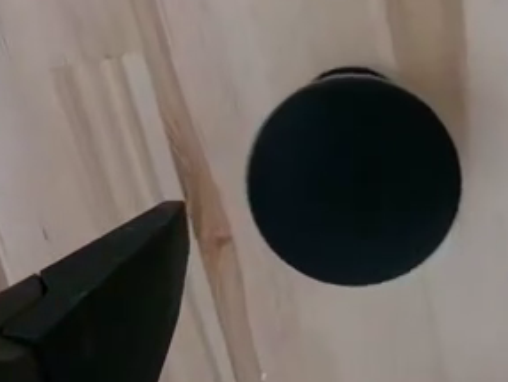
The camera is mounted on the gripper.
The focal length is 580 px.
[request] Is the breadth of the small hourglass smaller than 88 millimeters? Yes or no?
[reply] yes
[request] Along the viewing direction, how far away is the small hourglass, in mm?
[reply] approximately 123 millimeters
